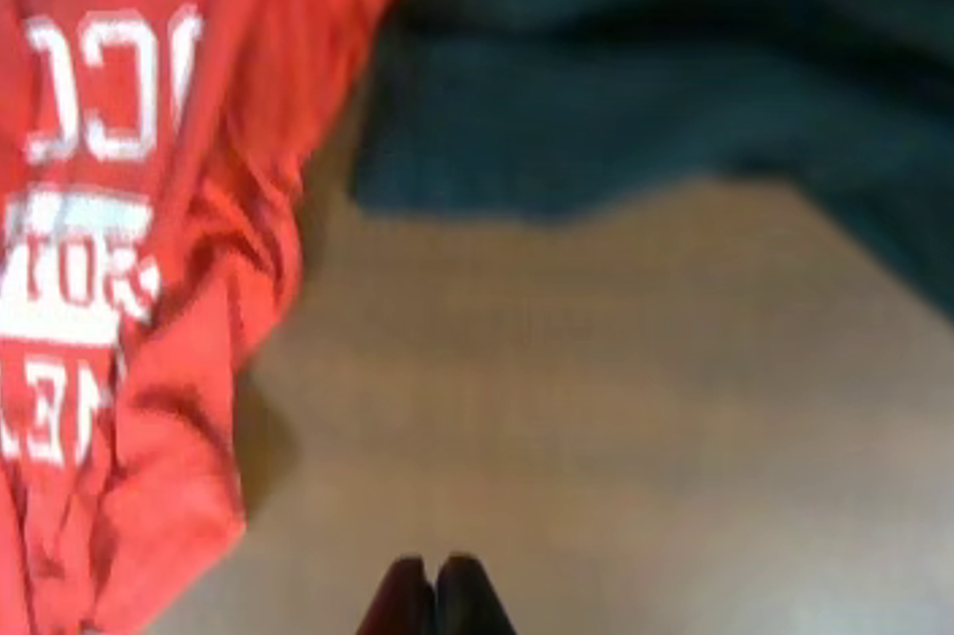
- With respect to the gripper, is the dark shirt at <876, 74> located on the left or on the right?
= right
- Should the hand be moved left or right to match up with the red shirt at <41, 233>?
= left
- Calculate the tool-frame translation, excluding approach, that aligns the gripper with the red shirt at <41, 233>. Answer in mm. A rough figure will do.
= left: 157 / down: 57
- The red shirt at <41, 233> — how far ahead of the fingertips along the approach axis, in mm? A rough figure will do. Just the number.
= 243
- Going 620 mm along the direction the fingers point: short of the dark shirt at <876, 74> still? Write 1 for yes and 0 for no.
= 0
